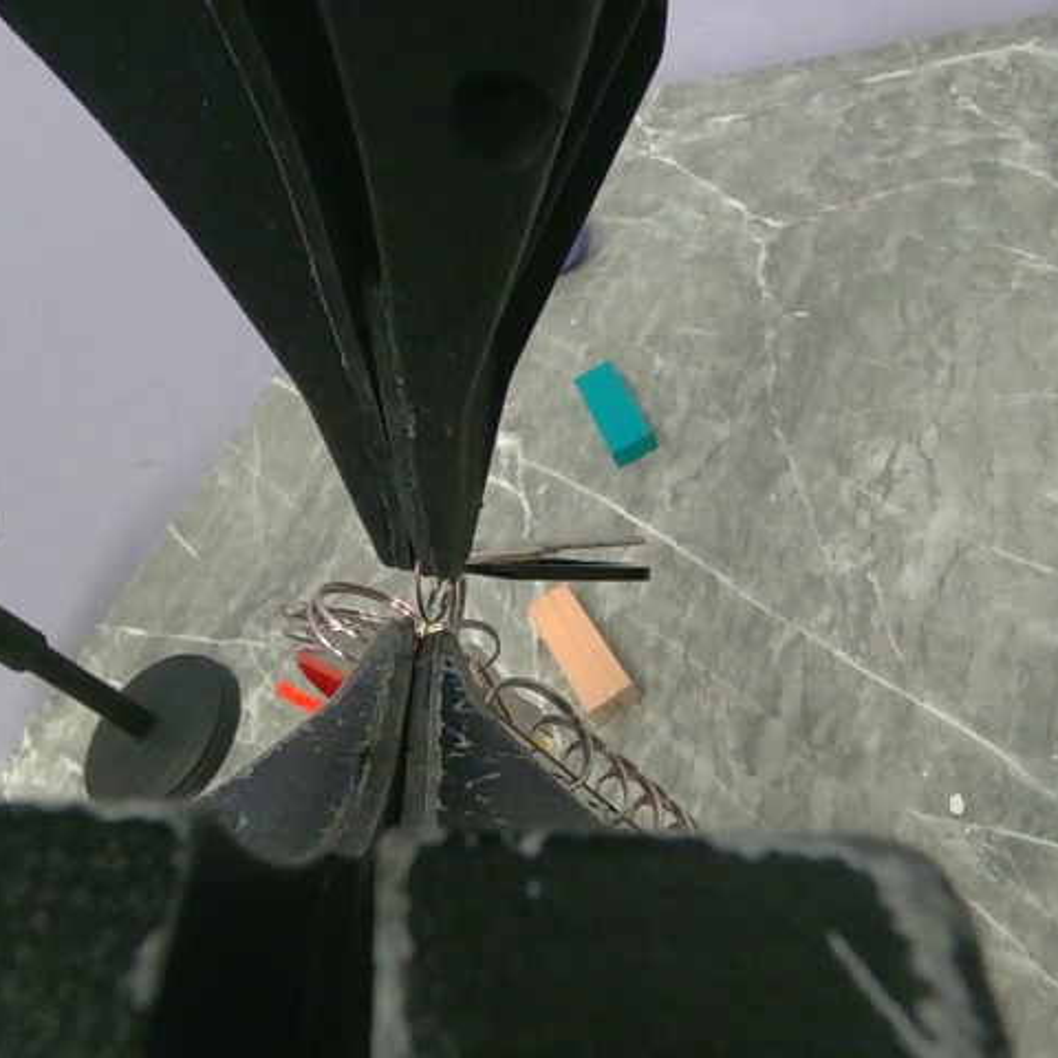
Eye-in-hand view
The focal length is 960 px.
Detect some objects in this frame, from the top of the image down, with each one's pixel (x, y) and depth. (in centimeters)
1. teal block: [618, 417]; 54.3 cm
2. wooden block: [600, 684]; 44.0 cm

